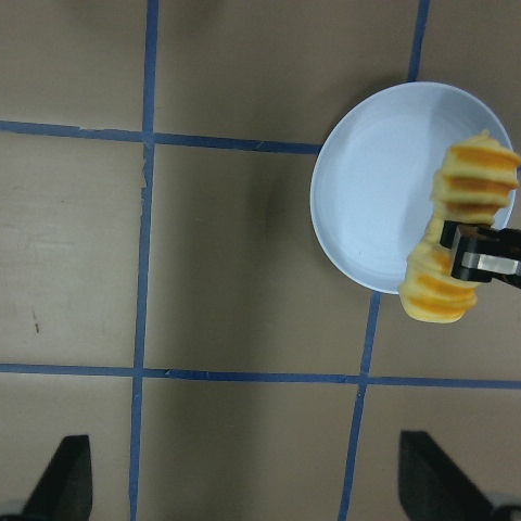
Q1. Teleop check — nudging the hand 360 mm forward, would it still be short of the bread at (440, 291)?
A1. no

Q2. how far left-right is the bread at (440, 291) relative to the hand
(Unit: mm) Answer in a sentence.
A2. Measured left/right from the fingertips, the bread at (440, 291) sits 154 mm to the right.

Q3. wrist cam: the bread at (440, 291) above or below the jaws' center line, how far
(Unit: mm) Answer in a sentence.
A3. In the tool frame, the up-or-down offset from the tool line to the bread at (440, 291) is 15 mm up.

